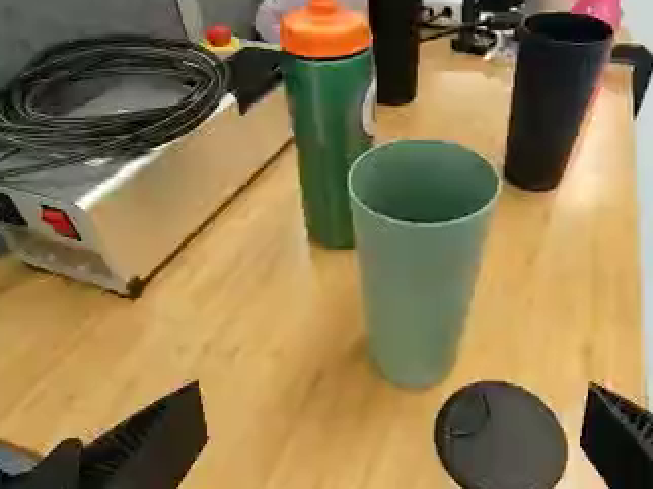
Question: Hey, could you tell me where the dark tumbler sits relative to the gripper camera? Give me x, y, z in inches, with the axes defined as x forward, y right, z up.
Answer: (17.1, 6.0, 8.4)

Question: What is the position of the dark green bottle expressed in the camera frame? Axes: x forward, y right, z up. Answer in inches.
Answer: (13.5, -1.9, 6.9)

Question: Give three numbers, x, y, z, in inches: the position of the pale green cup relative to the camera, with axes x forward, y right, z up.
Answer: (13.0, 0.8, 2.4)

